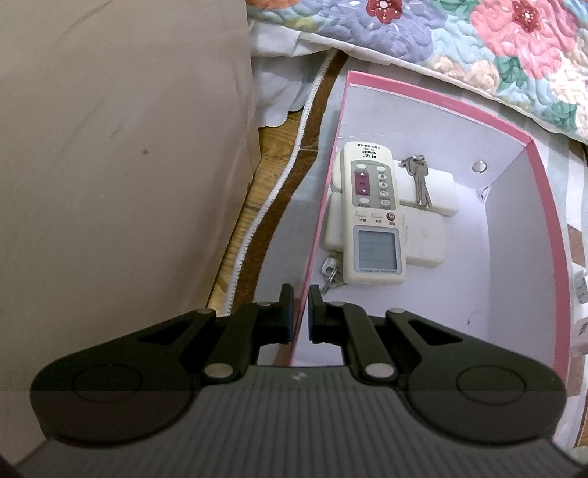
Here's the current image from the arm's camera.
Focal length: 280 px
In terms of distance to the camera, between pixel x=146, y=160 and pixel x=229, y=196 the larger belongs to pixel x=229, y=196.
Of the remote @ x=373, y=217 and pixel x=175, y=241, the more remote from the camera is the remote @ x=373, y=217.
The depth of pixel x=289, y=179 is 0.28 m.
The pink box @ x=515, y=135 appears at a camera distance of 0.20 m.
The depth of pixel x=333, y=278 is 0.23 m.
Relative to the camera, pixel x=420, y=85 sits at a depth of 0.28 m.
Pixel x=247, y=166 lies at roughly 0.25 m from the camera.
